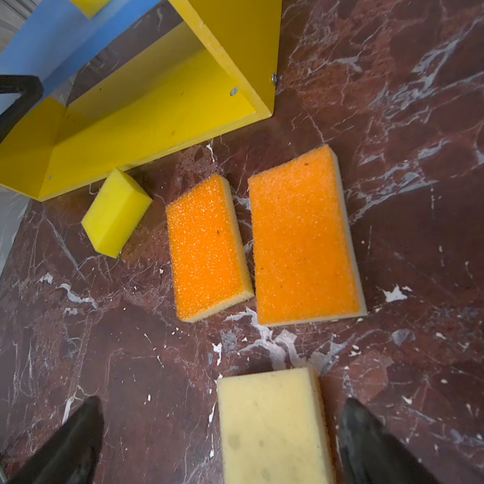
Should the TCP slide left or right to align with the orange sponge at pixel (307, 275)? Right!
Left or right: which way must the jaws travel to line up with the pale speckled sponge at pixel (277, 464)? Hmm, right.
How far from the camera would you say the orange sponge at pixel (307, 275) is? 20.3 cm or so.
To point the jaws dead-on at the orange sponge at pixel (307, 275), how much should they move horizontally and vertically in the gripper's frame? The gripper should go 6.3 cm right and 2.5 cm down.
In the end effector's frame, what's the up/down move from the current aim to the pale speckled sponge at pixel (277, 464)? 10.5 cm down in the tool frame.
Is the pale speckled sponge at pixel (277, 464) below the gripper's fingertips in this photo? Yes.
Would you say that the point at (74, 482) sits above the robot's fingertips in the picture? No.
